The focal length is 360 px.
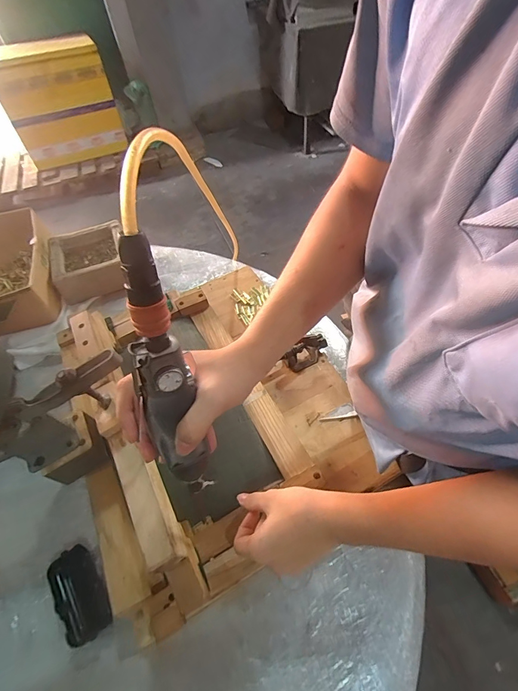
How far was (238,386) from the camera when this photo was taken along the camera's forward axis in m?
0.333

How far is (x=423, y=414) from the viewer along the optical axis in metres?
0.285

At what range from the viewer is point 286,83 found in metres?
2.319

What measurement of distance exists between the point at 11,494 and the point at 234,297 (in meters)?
0.510

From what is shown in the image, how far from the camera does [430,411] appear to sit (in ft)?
0.902

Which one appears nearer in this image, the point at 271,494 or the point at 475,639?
the point at 271,494

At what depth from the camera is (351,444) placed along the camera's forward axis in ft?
1.813

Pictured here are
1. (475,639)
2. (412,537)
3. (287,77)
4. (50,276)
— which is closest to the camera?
(412,537)

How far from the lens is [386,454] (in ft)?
1.546

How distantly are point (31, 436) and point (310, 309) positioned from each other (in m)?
0.385

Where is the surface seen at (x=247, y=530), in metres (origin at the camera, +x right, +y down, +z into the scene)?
(-0.013, 0.221, 0.427)

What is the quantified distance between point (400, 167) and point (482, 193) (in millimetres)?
62

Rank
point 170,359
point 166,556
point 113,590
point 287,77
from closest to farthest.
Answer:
point 170,359 → point 166,556 → point 113,590 → point 287,77

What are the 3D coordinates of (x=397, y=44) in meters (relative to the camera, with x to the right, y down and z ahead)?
(0.088, -0.192, 0.222)

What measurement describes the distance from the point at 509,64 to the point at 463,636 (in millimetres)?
1450

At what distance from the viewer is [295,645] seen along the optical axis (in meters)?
0.431

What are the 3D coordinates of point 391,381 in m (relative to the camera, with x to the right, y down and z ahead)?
(0.114, 0.031, 0.300)

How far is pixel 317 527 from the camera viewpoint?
1.204 ft

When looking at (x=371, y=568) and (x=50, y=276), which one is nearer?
(x=371, y=568)

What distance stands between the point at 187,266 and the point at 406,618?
78.1cm

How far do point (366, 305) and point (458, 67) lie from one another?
10.37 inches

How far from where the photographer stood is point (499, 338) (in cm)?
19.3

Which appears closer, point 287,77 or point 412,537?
point 412,537
